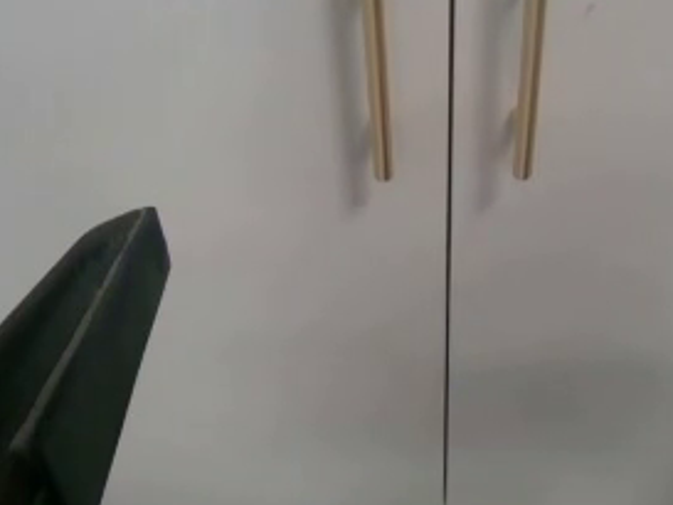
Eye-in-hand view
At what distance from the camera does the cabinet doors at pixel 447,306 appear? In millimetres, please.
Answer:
549
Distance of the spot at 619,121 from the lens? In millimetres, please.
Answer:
436
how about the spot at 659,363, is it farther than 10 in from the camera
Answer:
Yep.
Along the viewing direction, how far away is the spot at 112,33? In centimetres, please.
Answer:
42.3
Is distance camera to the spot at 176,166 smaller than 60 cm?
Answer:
Yep.
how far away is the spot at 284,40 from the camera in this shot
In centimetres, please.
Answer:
41.6
